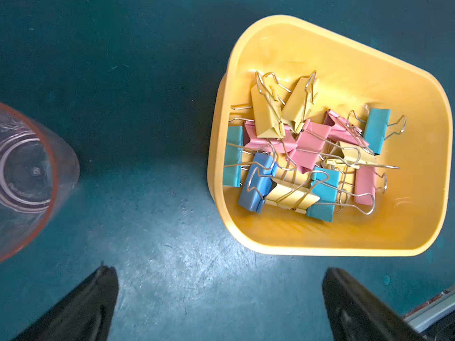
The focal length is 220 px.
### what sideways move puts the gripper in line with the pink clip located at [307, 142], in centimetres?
right 8.8 cm

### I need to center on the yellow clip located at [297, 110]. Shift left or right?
right

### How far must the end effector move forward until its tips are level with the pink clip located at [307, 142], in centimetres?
14.0 cm

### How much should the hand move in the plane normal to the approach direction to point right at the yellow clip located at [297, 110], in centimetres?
right 7.4 cm, then up 2.8 cm

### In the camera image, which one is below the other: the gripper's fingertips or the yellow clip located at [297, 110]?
the gripper's fingertips

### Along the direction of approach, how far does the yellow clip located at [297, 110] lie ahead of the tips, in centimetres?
14.6 cm

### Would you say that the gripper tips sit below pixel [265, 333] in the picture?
no

